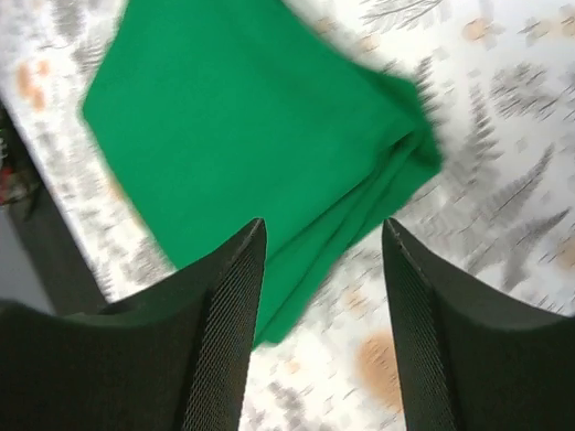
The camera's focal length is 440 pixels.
Input: Lateral offset direction of the green cloth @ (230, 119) relative to the TCP: left or right?
Output: left
Input: How far forward until the jaws are level with the green cloth in mm? Number only.
Output: 115
